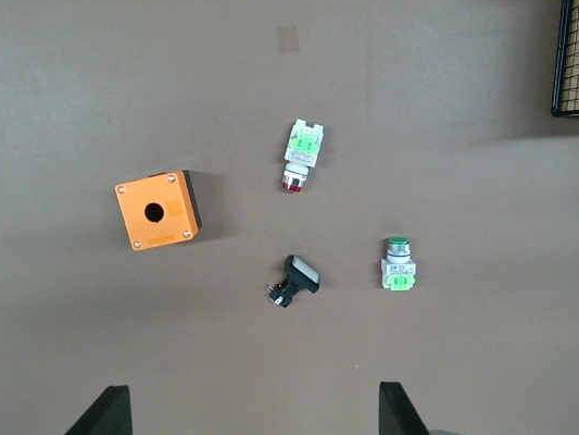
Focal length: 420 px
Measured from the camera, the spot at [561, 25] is 0.506 meters away.
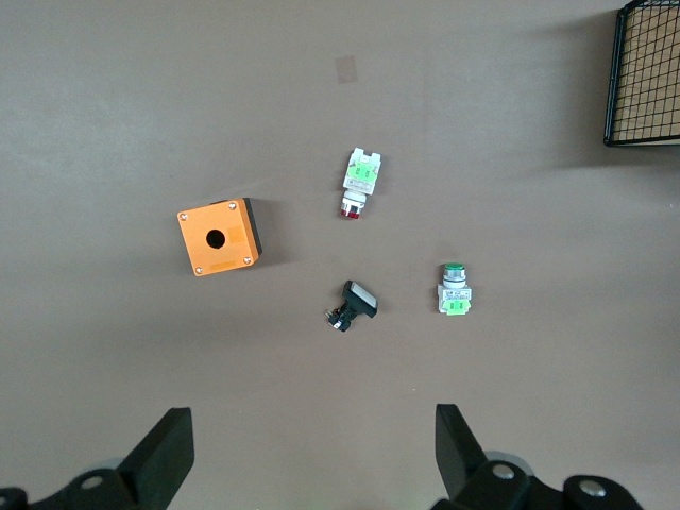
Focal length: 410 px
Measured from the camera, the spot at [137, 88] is 0.493 meters away.
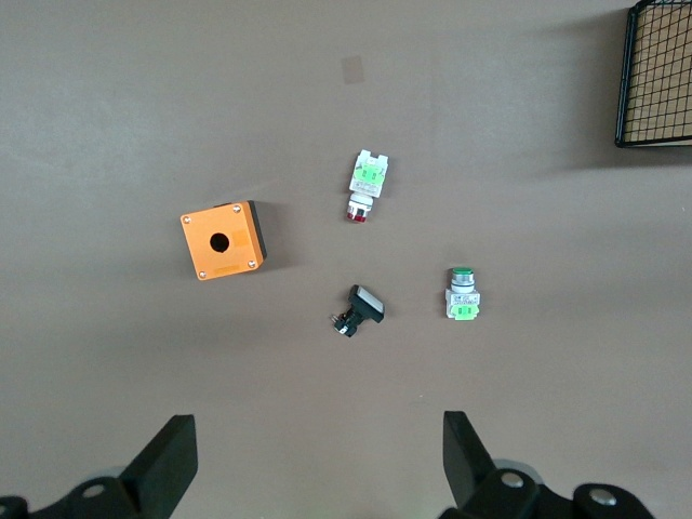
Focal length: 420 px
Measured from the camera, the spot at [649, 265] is 0.549 meters away.
